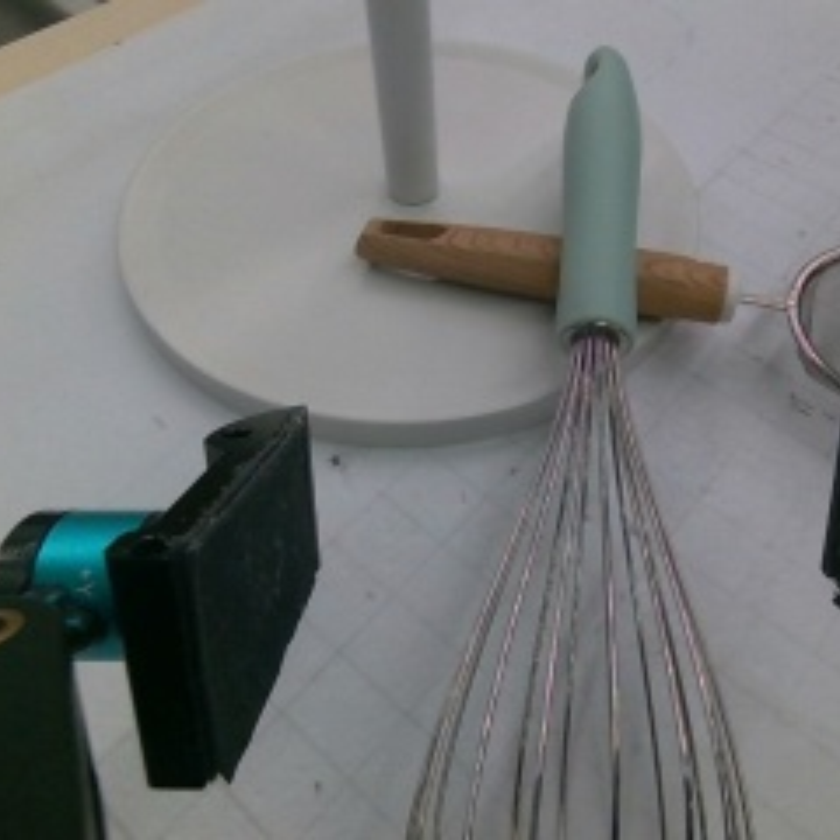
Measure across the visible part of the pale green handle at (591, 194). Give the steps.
Physical span ≈ 2.1 cm
Edges: (564, 194), (634, 196)
Span in the image = √((634 − 564)² + (196 − 194)²) = 70 px
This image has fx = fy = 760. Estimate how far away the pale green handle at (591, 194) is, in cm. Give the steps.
Depth = focal length × physical span / span in the image = 760 × 2.1 / 70 = 22.8 cm
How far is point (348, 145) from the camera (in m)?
0.295
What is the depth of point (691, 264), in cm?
23.6
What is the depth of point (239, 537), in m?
0.078
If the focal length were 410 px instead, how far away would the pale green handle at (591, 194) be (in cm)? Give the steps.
Depth = focal length × physical span / span in the image = 410 × 2.1 / 70 = 12.3 cm
